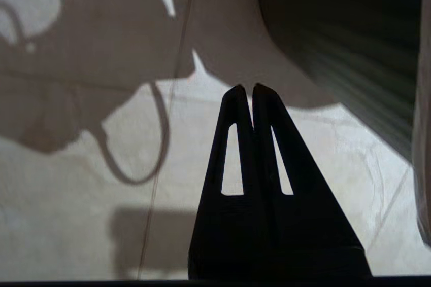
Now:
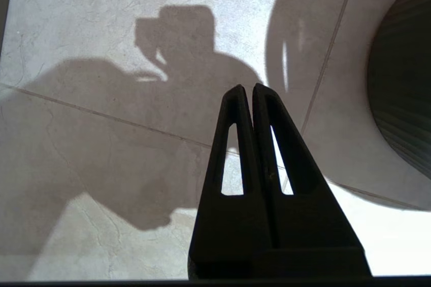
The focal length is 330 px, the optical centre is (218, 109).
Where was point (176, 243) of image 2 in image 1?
[70, 183]
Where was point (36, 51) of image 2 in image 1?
out of view
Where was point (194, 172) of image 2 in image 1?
[74, 112]
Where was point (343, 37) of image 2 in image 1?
out of view
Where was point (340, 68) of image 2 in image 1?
out of view
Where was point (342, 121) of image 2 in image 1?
[216, 42]
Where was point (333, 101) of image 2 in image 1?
[205, 23]
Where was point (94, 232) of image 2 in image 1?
out of view
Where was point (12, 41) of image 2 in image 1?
out of view
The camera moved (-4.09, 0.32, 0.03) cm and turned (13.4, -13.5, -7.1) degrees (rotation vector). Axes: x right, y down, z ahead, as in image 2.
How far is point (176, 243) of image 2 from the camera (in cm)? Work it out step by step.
Match in image 1: (70, 183)
Lens distortion: small
Corrected for the turn = (70, 183) rotated by (-13.4, 13.5, 7.1) degrees = (136, 246)
Parallax in x = 136 − 176 = -40 px
Pixels from centre = 136 − 218 = -82 px
Depth = (focal length × move right − pixels from centre × move ahead) ÷ parallax = (330 × (-4.09) − (-82) × 0.03) ÷ (-40) = (-1349.7 − (-2.46)) ÷ (-40) = -1347.24 ÷ (-40) = 33.7 cm
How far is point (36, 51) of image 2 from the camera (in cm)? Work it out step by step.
Match in image 1: out of view, so can't triangulate
Depth by eye ≈ 31.9 cm
